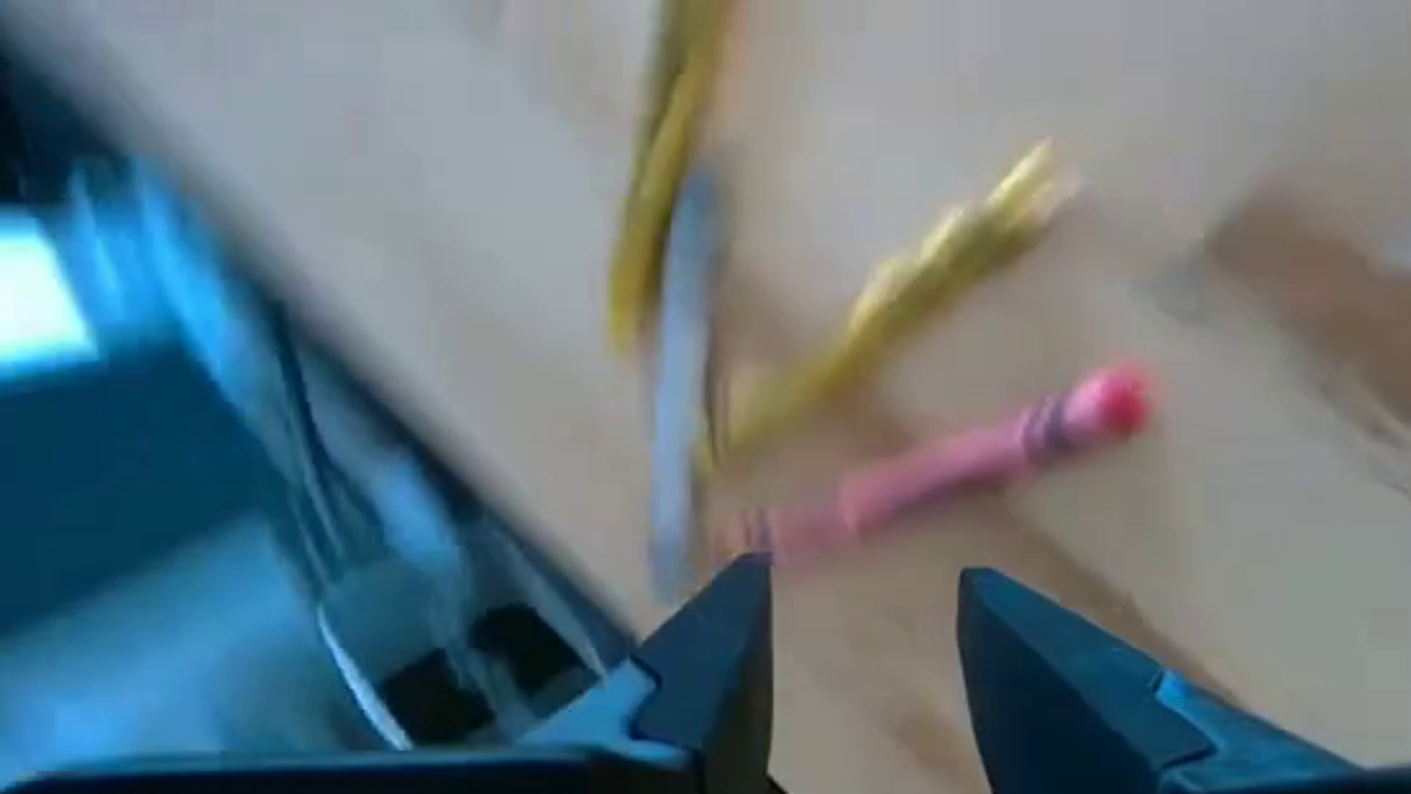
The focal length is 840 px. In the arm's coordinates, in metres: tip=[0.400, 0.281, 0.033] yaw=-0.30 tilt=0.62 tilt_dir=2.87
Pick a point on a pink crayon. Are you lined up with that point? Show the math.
Pink crayon: pixel (961, 454)
Spot straight below the gripper: (995, 506)
Error right in the picture ≈ -0.006 m
Error up in the picture ≈ 0.009 m
Picture right, in the arm's axes = (cos(yaw), sin(yaw)) = (cos(-0.30), sin(-0.30)) = (0.955, -0.296)
Picture up, in the arm's axes = (-sin(yaw), cos(yaw)) = (0.296, 0.955)
Move = error right * picture right + error up * picture up = -0.006 * (0.955, -0.296) + 0.009 * (0.296, 0.955) = (-0.003, 0.010) m
Target = tip + move = (0.400, 0.281) + (-0.003, 0.010) = (0.397, 0.291) m
Length of the move = sqrt((-0.003)^2 + 0.010^2) = 0.010 m
Lined up (within 0.02 m)? 0.010 < 0.02, so yes
